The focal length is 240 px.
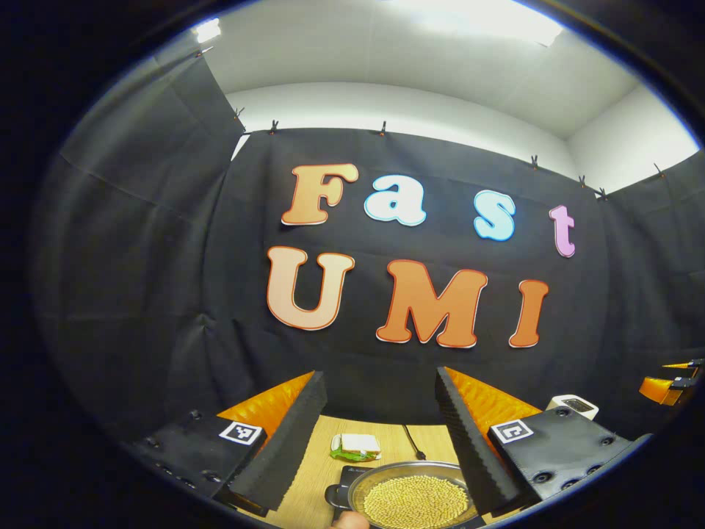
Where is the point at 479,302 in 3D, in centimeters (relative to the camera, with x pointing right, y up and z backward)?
(41.5, -14.3, -68.5)

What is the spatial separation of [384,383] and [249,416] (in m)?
0.720

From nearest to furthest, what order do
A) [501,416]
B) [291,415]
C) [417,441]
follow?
[501,416] → [291,415] → [417,441]

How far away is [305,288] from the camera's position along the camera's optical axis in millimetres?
771

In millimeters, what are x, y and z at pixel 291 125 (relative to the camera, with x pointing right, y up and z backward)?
(-351, 847, -1031)

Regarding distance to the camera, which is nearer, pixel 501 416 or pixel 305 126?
pixel 501 416

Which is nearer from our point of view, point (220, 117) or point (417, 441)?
point (417, 441)

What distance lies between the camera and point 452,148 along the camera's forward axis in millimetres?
869

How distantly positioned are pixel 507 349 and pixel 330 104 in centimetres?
266.3

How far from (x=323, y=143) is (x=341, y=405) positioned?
3.975 ft

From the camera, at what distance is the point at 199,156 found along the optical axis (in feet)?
2.071

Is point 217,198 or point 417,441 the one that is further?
point 217,198

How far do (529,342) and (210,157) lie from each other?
4.737 ft

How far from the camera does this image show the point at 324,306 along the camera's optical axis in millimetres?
746

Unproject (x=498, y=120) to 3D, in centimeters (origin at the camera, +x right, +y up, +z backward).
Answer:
(149.5, 177.0, -167.7)

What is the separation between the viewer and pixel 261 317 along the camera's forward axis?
2.570 ft

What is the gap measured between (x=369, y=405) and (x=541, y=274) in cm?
84.3

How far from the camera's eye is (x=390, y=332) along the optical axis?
70.4 cm

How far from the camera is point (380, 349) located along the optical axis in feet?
2.299

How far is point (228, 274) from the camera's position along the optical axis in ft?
2.609

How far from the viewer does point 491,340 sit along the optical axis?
65.3cm

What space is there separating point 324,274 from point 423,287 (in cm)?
32.3

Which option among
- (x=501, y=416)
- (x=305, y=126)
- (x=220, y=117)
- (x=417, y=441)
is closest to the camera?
(x=501, y=416)
